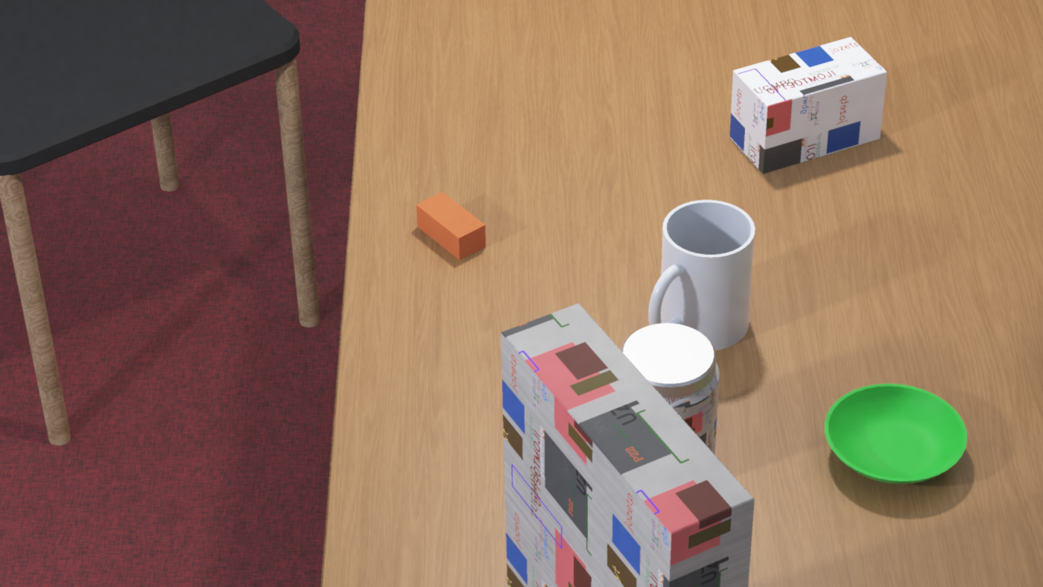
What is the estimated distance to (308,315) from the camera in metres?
3.11

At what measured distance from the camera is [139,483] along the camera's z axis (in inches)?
114.08

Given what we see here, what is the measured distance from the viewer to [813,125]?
6.792 feet

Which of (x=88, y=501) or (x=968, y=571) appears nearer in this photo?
(x=968, y=571)

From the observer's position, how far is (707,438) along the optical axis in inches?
68.84

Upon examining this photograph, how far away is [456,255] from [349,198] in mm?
1363

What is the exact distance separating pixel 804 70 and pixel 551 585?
0.73 m

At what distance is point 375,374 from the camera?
1882 mm

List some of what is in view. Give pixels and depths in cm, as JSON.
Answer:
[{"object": "mug", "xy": [705, 271], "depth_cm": 184.3}, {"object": "bowl", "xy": [895, 433], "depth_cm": 181.5}]

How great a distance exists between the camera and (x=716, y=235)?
1908 mm

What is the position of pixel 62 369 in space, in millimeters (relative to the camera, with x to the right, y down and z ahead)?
(-610, 101, 3063)

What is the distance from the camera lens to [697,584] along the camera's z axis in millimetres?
1337

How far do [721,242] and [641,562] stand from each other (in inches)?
23.79

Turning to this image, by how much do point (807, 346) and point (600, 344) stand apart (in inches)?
20.31

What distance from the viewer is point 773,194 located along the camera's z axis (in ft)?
6.75

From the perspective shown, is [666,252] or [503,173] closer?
[666,252]

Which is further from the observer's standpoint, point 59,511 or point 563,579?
point 59,511

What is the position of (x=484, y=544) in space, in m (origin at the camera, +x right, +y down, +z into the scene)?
(-0.028, 0.189, 1.734)
